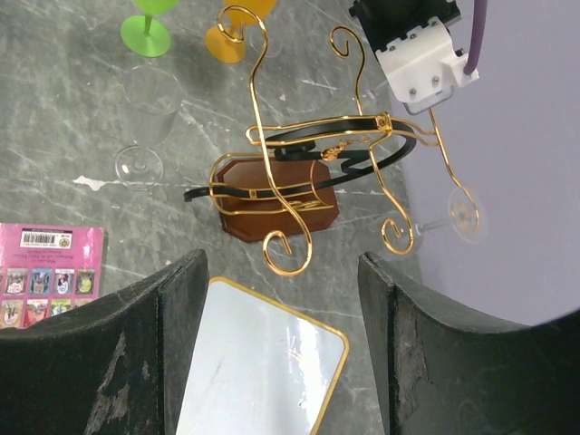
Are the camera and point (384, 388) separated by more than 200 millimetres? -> nope
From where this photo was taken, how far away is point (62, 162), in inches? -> 18.7 inches
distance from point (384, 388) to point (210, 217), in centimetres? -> 47.0 centimetres
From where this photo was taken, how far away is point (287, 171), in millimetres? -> 612 millimetres
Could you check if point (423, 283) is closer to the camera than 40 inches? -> yep
